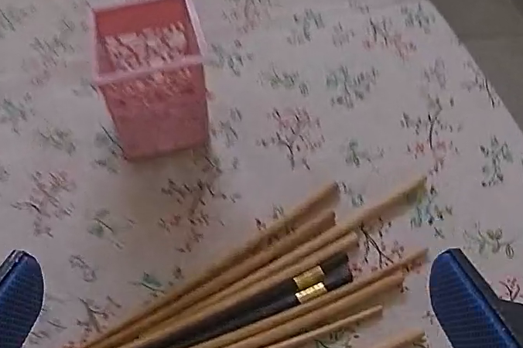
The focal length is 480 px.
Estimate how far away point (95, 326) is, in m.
0.30
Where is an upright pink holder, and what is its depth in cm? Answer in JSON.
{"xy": [152, 80], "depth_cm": 30.5}
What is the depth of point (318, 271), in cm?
31.4
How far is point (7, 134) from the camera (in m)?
0.39
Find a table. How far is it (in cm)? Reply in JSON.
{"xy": [394, 97], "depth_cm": 40.6}
